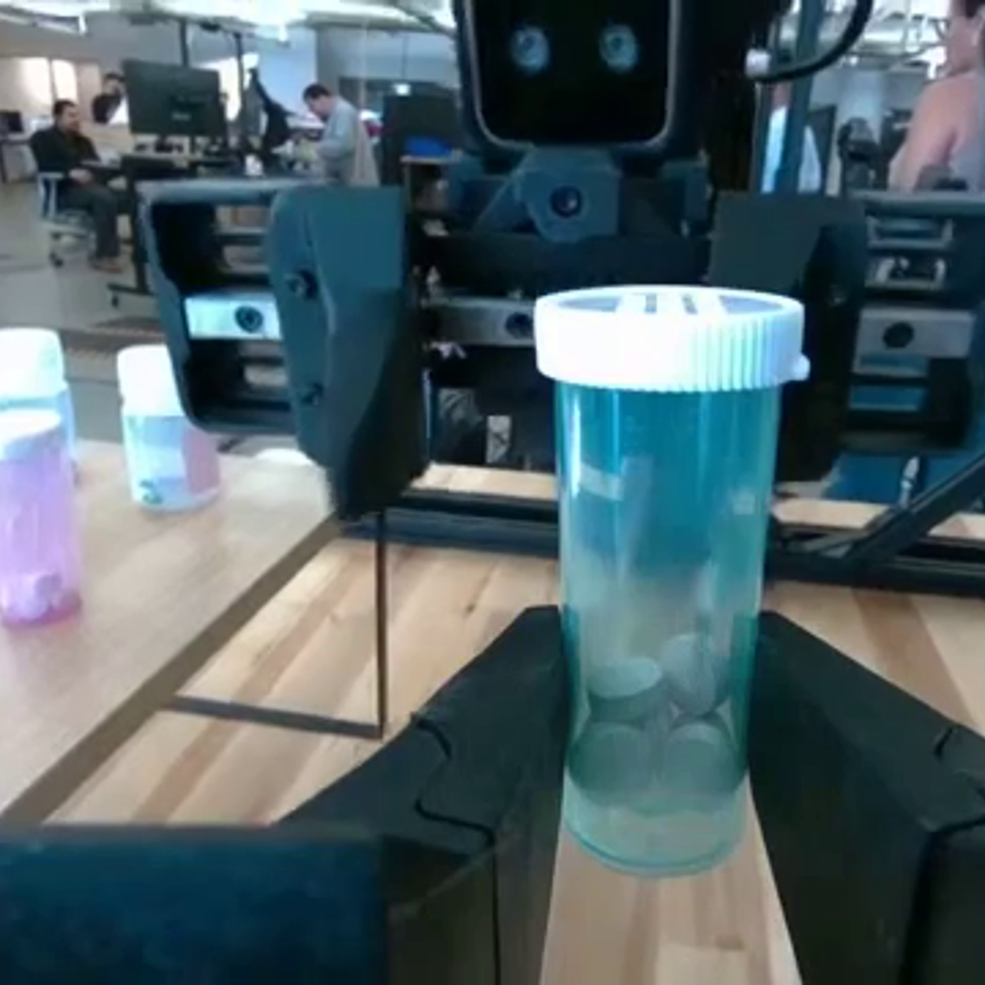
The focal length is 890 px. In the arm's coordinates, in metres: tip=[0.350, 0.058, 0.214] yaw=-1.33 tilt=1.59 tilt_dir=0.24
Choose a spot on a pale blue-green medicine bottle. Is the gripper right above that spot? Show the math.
Pale blue-green medicine bottle: pixel (655, 589)
Going straight down, the gripper lands: below the image
Offset right in the image ~ -0.004 m
Offset up in the image ~ -0.015 m (measured parallel to the ground, though from here the point appears above the landing spot)
Image right, in the arm's axes = (cos(yaw), sin(yaw)) = (cos(-1.33), sin(-1.33)) = (0.238, -0.971)
Image up, in the arm's axes = (-sin(yaw), cos(yaw)) = (0.971, 0.238)
Move = offset right * image right + offset up * image up = -0.004 * (0.238, -0.971) + (-0.015) * (0.971, 0.238) = (-0.016, 0.000) m
Target = tip + move = (0.350, 0.058) + (-0.016, 0.000) = (0.334, 0.058) m
Length of the move = sqrt((-0.016)**2 + 0.000**2) = 0.016 m
Lined up (within 0.02 m)? 0.016 < 0.02, so yes
